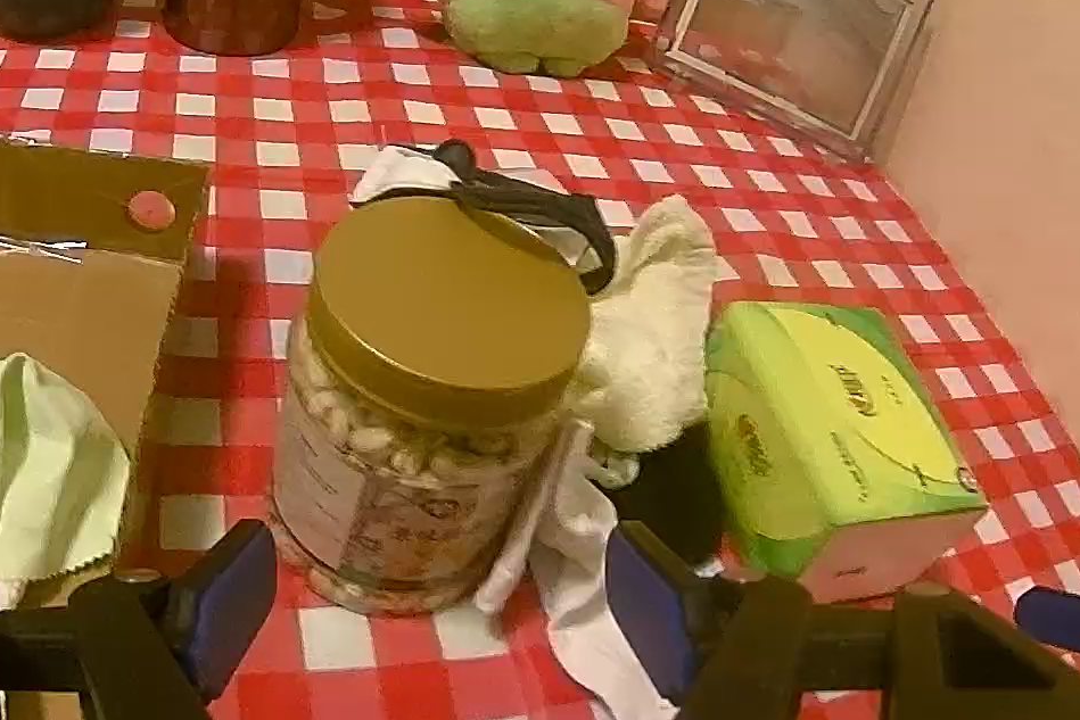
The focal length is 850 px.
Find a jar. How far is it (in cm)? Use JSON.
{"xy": [438, 337], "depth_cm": 25.4}
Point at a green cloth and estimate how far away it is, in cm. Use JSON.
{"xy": [8, 471], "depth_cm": 28.5}
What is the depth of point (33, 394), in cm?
29.9
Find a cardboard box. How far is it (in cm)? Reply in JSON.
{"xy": [842, 471], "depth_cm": 31.4}
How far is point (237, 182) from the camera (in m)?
0.502
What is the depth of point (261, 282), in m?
0.446
